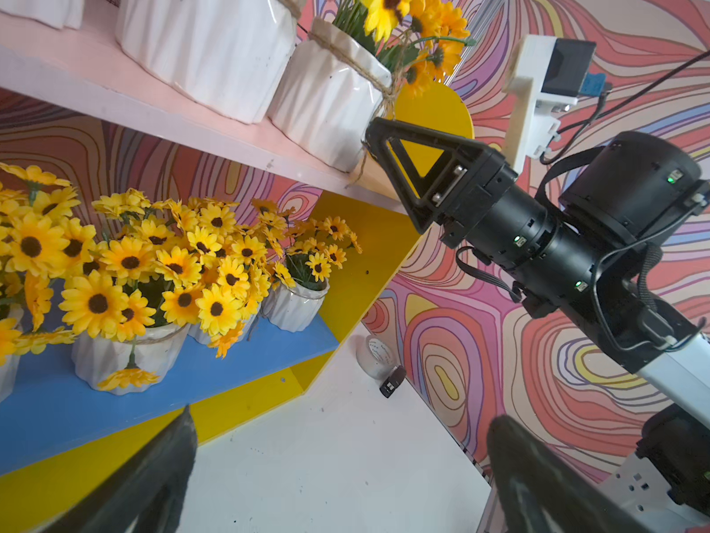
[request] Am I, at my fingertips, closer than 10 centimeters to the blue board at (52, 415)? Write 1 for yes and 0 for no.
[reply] 0
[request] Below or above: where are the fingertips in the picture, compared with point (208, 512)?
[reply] The fingertips appear above point (208, 512) in the picture.
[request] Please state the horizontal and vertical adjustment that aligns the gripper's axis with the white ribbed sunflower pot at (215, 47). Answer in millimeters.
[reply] It's 66 millimeters left and 112 millimeters up in the gripper's frame.
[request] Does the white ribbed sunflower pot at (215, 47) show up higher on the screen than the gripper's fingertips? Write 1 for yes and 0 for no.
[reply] 1.
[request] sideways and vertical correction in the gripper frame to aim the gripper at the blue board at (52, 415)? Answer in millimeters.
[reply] Aligning the claw with the blue board at (52, 415) in the end effector's frame takes 236 millimeters left and 126 millimeters down.
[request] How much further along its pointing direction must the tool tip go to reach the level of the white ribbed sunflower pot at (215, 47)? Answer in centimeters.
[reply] 12.7 centimeters along the approach axis.
